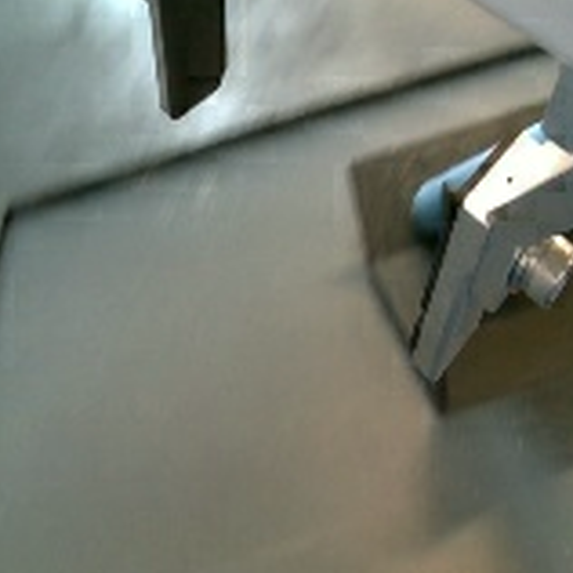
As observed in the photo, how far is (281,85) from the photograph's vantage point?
0.402m

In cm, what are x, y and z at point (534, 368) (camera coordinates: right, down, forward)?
(9.8, 2.4, 22.6)

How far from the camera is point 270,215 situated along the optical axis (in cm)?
33.9

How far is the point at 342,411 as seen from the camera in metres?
0.233

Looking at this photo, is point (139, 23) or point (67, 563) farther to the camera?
point (139, 23)

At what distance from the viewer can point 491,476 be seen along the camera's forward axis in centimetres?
20.4

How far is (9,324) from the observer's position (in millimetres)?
305

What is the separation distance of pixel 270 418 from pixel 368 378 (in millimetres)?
44

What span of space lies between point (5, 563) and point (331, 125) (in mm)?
292

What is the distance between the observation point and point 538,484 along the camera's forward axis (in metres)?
0.199

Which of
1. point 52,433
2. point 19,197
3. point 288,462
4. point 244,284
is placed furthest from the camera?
point 19,197

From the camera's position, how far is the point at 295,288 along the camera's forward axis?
0.291m

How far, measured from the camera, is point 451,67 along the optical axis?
416mm

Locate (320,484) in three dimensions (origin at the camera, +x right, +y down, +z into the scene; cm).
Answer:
(1.3, 5.6, 21.2)

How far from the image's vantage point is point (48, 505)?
221 millimetres

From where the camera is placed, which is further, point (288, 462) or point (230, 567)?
point (288, 462)

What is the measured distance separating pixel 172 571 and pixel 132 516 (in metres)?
0.027

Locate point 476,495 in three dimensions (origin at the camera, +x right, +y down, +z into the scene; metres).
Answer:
(0.067, 0.055, 0.200)

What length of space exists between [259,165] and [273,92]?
0.046 m

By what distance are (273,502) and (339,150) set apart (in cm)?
21.5

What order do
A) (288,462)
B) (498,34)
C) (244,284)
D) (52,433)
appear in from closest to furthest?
(288,462) < (52,433) < (244,284) < (498,34)

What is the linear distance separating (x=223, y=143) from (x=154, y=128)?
0.157ft

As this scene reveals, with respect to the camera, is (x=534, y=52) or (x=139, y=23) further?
(x=534, y=52)
